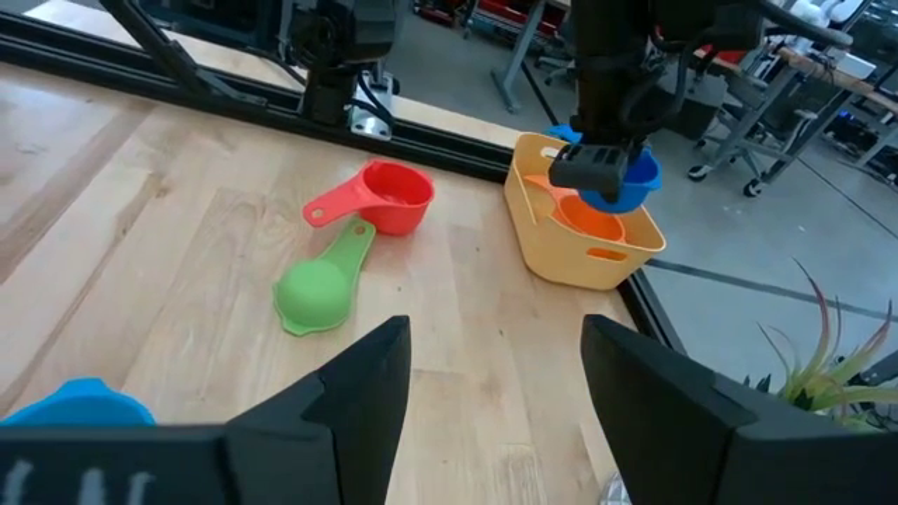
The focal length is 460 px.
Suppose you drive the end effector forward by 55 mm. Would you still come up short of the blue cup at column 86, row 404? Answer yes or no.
yes
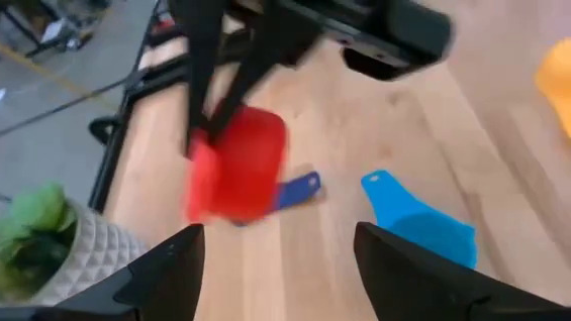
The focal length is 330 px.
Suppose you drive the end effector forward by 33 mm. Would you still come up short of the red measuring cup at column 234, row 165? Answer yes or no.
yes
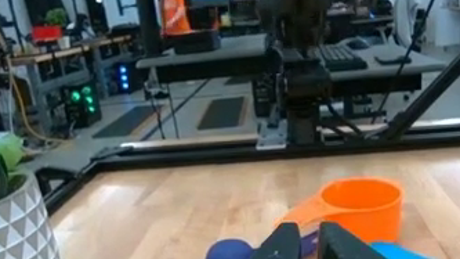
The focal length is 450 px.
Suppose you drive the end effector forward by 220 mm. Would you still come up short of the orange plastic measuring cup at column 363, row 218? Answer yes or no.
yes
